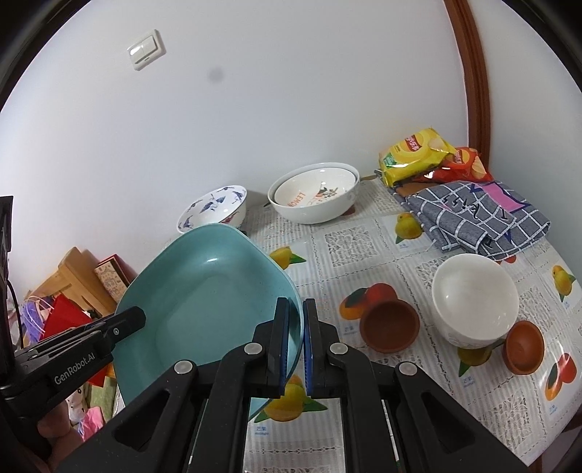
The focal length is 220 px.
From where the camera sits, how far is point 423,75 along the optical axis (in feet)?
1.243

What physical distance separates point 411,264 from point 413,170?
232mm

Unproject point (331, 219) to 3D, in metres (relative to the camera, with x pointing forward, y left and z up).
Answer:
(0.452, -0.074, 0.059)

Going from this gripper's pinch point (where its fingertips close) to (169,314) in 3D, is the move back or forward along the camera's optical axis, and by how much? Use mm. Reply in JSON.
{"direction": "forward", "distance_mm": 27}

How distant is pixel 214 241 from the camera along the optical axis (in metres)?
0.167

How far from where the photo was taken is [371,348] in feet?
0.736

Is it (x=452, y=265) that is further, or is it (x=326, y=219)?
(x=326, y=219)

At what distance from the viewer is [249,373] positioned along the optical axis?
0.221ft

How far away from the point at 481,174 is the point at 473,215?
14.5 centimetres

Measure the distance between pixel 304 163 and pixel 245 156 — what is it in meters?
0.148

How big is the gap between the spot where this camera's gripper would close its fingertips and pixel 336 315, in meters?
0.184

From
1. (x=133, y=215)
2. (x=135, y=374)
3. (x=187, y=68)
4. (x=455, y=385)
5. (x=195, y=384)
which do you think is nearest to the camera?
(x=195, y=384)

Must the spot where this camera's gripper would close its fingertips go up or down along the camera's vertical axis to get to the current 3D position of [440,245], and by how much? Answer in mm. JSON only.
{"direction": "up", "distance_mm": 41}

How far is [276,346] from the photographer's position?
0.079m

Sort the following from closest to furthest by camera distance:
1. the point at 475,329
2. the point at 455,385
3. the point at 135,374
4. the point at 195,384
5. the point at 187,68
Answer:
the point at 195,384, the point at 135,374, the point at 455,385, the point at 475,329, the point at 187,68

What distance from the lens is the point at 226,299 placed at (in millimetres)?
152

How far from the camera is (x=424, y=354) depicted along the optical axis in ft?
0.707

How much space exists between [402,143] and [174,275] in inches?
20.32

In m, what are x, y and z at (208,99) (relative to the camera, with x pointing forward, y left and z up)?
(0.409, 0.201, 0.345)

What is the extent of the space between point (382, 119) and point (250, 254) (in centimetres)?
51.7

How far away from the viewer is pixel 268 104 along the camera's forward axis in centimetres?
43.6

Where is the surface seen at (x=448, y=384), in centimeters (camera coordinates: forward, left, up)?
(17.5, -17.4, -15.6)

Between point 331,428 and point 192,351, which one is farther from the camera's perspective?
point 331,428

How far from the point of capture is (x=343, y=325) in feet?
0.924

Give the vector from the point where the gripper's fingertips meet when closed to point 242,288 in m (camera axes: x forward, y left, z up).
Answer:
(0.022, 0.038, 0.009)

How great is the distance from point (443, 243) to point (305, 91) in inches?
16.82

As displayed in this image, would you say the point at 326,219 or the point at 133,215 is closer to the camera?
the point at 326,219
